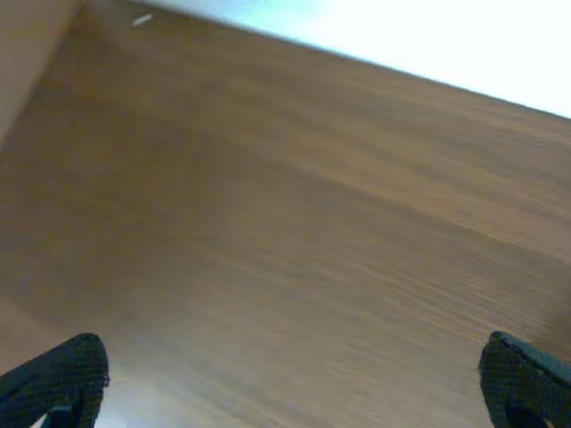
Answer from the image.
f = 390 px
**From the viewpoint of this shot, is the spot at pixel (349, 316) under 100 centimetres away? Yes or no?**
yes

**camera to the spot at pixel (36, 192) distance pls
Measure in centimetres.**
49.7 centimetres

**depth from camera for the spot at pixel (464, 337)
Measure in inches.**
14.6 inches

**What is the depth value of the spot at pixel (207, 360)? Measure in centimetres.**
41.1 centimetres

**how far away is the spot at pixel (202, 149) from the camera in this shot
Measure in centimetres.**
46.6 centimetres

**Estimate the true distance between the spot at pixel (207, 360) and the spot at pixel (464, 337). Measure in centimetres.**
26.3 centimetres

